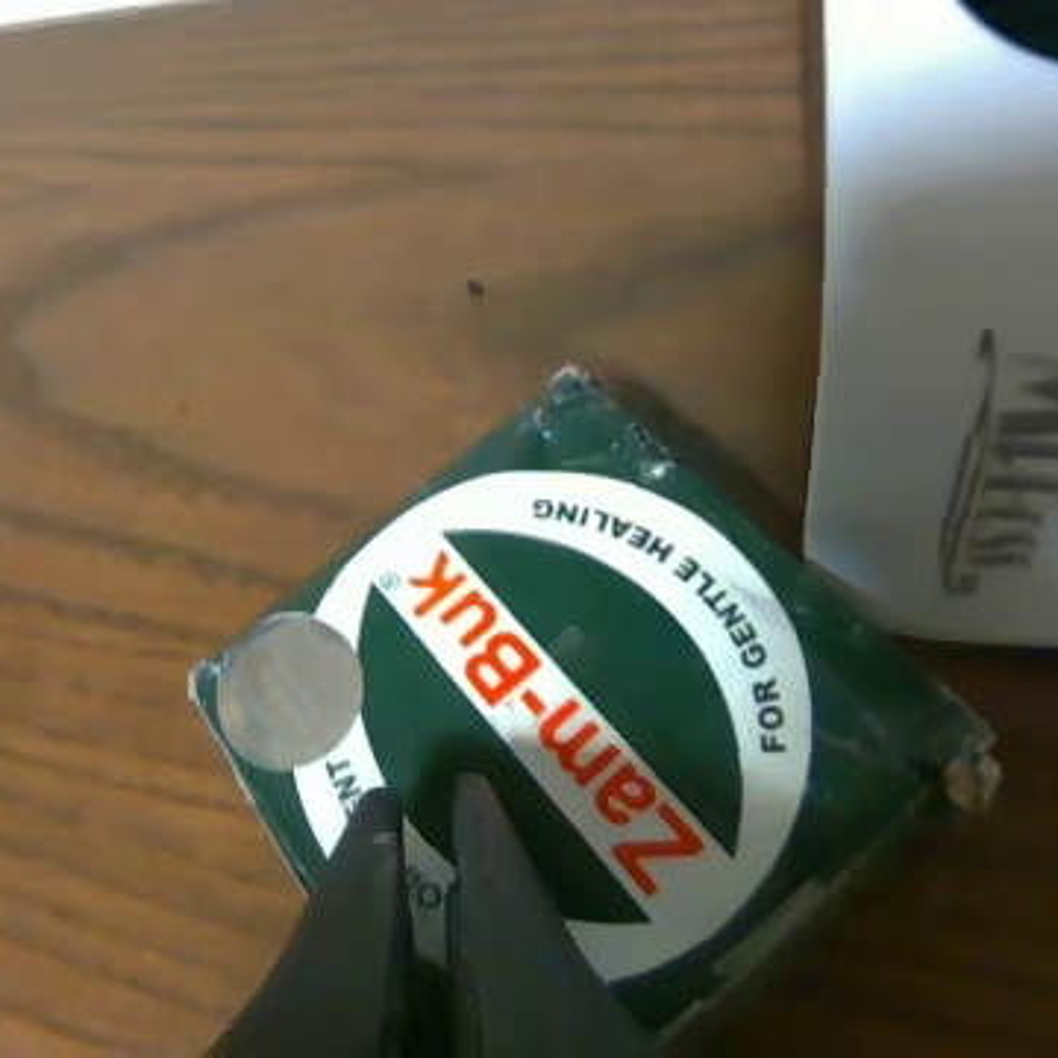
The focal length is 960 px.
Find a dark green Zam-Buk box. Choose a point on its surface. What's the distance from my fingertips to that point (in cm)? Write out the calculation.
Where the fingertips would meet: at (409, 875), depth: about 9.5 cm
Dark green Zam-Buk box: at (592, 648), depth: about 9.6 cm
Forward = object depth - fingertip depth = 9.6 - 9.5 = 0.1 cm
Right of the fingertips: about 1.8 cm
Down from the fingertips: about -2.2 cm
Total distance = sqrt(forward^2 + right^2 + down^2) = sqrt(0.1^2 + 1.8^2 + (-2.2)^2) = 2.8 cm
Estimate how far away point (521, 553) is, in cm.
10.2
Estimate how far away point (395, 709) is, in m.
0.10
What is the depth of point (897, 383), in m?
0.08
